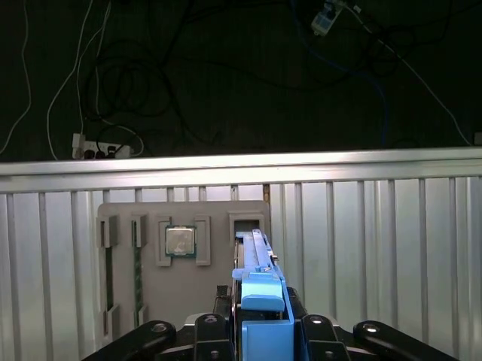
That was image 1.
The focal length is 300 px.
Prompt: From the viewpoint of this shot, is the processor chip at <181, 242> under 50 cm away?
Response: yes

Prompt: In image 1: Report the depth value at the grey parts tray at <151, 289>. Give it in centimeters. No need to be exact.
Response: Its depth is about 36 cm.

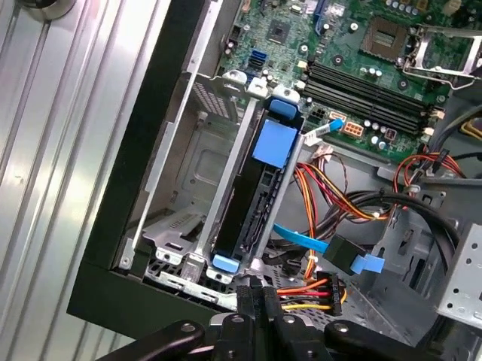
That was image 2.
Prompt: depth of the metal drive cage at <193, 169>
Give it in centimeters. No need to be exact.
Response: Its depth is about 34 cm.

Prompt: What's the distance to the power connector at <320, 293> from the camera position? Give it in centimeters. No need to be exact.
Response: 17 cm or so.

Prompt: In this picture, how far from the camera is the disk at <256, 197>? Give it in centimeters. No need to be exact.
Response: I'd say 19 cm.

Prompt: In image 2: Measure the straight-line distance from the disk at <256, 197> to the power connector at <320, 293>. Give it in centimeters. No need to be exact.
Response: They're about 7 cm apart.

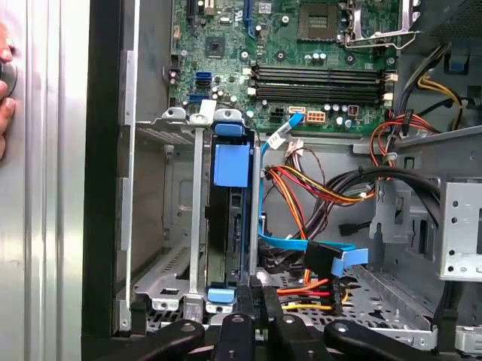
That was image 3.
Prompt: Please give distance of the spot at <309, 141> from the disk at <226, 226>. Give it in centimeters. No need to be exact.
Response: Around 18 cm, point to point.

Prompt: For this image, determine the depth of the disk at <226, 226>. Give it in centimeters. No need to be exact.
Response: Its depth is about 19 cm.

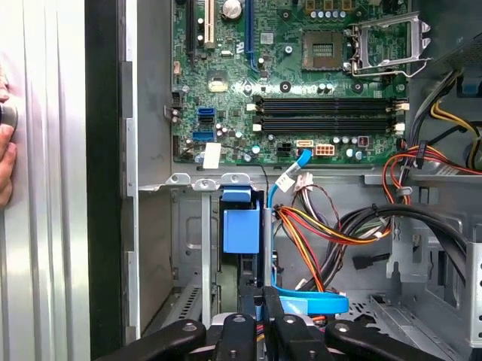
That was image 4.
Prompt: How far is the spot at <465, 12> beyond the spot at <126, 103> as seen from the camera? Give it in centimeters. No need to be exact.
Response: Roughly 6 cm farther from the camera.

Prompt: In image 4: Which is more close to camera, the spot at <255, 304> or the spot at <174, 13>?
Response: Going with the spot at <255, 304>.

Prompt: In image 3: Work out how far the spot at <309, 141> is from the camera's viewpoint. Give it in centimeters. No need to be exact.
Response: The spot at <309, 141> sits about 33 cm away.

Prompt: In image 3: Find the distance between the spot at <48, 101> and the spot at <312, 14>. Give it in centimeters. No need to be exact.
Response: ~32 cm

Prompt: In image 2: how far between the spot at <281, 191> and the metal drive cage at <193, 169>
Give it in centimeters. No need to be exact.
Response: The distance is about 17 cm.

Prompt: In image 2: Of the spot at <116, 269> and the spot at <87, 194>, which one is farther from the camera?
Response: The spot at <87, 194>, I'd say.

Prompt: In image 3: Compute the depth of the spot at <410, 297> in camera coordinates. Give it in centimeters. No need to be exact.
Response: It's roughly 26 cm from the lens.

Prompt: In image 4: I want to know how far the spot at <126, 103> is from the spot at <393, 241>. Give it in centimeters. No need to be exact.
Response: roughly 25 cm

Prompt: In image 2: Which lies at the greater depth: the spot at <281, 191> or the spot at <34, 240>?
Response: Farther: the spot at <34, 240>

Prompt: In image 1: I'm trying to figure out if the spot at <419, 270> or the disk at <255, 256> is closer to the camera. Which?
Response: Closer: the disk at <255, 256>

